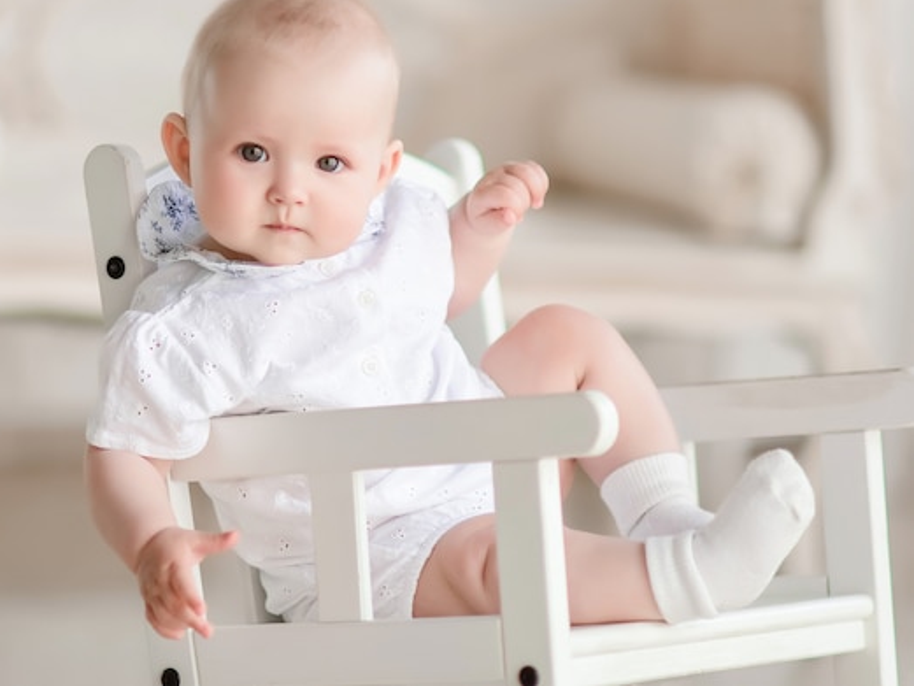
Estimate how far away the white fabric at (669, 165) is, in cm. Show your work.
Edge pixels: (562, 99), (815, 184)
Physical size ~ 21.3 cm
Size in pixels = sqrt((815 - 562)**2 + (184 - 99)**2) = 267 px
Focal length ~ 4530 px
Depth = focal length * physical size / size in pixels = 4530 * 21.3 / 267 = 361.4 cm
